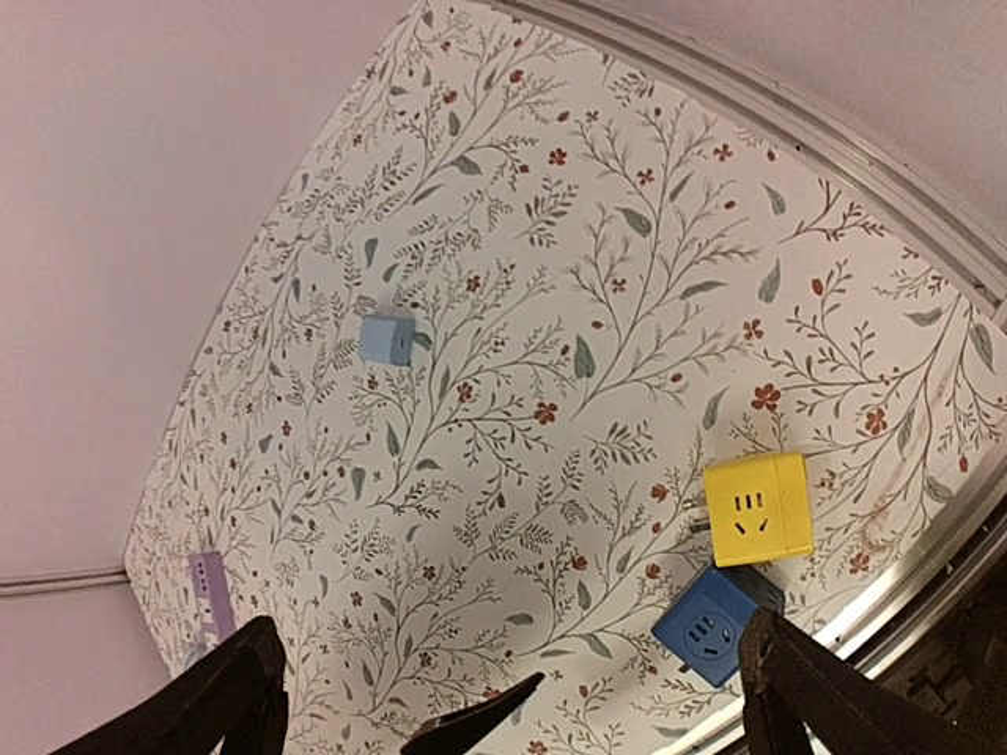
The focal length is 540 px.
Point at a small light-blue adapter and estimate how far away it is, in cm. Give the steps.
Location: (384, 338)
Endpoints: (383, 363), (388, 316)
Span in pixels = √((388 − 383)² + (363 − 316)²) = 47 px
True span ≈ 4.1 cm
Depth = focal length × true span / span in pixels = 540 × 4.1 / 47 = 47.1 cm
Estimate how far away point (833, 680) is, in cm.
6.2
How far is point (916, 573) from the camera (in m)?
0.272
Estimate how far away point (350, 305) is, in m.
0.521
